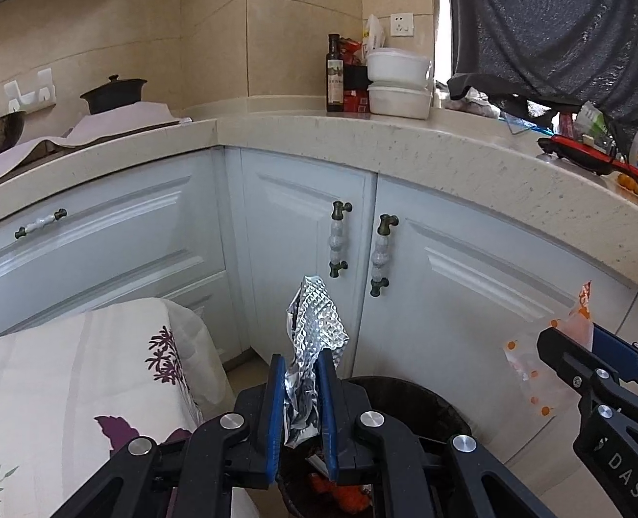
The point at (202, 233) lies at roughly 66.8 cm from the camera.
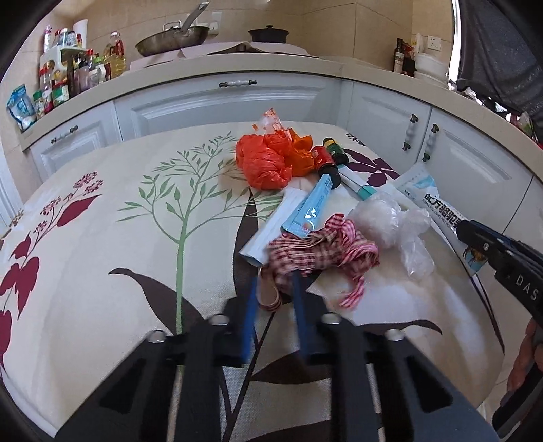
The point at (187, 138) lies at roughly 33.6 cm from the camera.
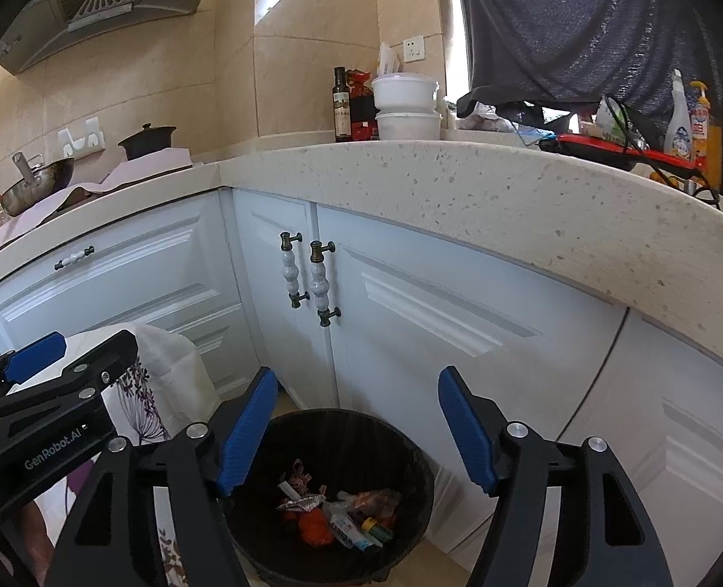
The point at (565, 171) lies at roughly 10.5 cm from the camera.
